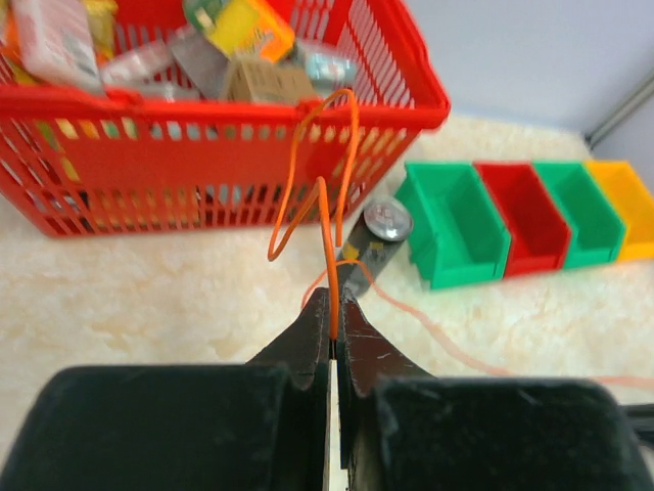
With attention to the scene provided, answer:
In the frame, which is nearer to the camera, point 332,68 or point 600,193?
point 332,68

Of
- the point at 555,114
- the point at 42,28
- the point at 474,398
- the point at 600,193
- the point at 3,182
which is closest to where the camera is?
the point at 474,398

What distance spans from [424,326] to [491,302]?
0.408ft

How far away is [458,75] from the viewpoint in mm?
750

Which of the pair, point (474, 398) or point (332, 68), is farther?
point (332, 68)

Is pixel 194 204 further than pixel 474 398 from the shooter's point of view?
Yes

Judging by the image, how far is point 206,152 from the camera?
0.377m

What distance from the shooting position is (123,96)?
0.949ft

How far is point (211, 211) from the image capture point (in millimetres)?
492

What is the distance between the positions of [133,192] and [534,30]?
0.700 meters

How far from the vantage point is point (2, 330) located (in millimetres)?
403

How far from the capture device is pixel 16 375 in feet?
1.269

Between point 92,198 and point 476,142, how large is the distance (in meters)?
0.665

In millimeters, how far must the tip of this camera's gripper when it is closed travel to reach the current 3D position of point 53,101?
261

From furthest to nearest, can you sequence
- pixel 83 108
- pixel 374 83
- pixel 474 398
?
pixel 374 83
pixel 83 108
pixel 474 398

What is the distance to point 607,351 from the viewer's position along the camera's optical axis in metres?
0.598

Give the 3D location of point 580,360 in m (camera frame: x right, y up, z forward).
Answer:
(0.362, -0.166, 0.576)

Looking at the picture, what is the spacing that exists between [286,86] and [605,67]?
2.226 feet

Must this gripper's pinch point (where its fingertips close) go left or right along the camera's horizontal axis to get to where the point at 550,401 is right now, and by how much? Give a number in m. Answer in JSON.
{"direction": "right", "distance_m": 0.017}

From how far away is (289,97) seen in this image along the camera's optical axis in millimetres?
466

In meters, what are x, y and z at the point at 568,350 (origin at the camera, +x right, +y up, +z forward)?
(0.347, -0.153, 0.580)

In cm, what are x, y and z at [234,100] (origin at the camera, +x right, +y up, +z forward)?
(-11.9, 17.7, 48.4)

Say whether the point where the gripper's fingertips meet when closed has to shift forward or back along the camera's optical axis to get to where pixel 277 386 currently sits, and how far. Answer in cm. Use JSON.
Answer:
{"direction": "back", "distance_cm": 11.1}

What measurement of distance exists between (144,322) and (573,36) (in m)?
0.835

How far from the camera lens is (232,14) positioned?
0.477 meters

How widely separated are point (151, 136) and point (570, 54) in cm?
76.9

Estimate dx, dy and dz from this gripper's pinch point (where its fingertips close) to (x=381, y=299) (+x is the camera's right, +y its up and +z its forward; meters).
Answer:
(0.066, -0.052, 0.391)
